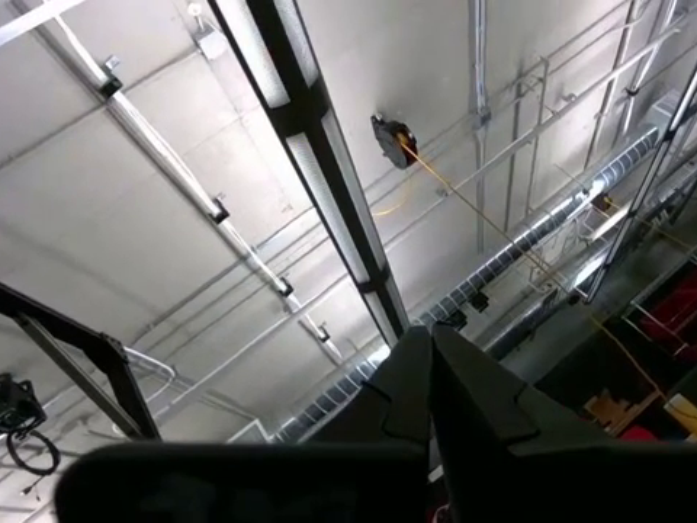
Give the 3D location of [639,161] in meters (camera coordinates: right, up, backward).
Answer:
(2.879, 0.985, -4.427)

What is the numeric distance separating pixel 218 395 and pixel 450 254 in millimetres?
2305

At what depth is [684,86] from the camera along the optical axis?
13.797 feet

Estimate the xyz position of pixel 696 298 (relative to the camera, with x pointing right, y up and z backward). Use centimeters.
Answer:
(347.9, -37.1, -442.6)

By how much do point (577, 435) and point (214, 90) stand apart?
235.3 cm

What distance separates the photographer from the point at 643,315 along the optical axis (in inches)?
182.96

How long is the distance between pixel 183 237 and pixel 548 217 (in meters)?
3.392

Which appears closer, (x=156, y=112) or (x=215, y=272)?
(x=156, y=112)

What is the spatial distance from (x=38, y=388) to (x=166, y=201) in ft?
4.874

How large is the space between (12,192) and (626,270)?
5241 mm

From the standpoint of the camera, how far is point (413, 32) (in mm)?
2496

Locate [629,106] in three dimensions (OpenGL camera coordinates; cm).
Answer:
(256.4, 141.3, -409.1)

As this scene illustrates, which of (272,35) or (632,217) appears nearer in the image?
(272,35)

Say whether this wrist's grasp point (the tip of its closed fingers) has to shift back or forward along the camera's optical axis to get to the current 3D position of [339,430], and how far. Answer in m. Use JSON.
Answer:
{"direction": "back", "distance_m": 0.048}

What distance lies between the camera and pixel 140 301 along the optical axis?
108.91 inches

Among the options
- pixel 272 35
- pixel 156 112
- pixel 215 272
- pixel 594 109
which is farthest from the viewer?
pixel 594 109

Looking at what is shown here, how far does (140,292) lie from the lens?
8.948 feet

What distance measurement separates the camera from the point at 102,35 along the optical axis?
5.933 ft

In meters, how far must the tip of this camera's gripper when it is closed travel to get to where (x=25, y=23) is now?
1.974

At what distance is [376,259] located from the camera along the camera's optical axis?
2.259 meters

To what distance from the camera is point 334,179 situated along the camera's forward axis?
1718 mm

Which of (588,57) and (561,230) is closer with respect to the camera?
(588,57)

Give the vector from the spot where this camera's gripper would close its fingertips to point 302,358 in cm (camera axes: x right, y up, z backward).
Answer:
(-40.6, -81.5, -397.6)

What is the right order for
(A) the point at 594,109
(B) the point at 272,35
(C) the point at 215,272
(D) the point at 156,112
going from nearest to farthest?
(B) the point at 272,35, (D) the point at 156,112, (C) the point at 215,272, (A) the point at 594,109

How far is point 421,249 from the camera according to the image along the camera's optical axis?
3937 millimetres

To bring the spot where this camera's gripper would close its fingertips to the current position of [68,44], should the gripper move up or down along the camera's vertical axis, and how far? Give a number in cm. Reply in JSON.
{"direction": "up", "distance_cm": 80.5}

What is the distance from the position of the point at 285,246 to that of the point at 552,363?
10.714ft
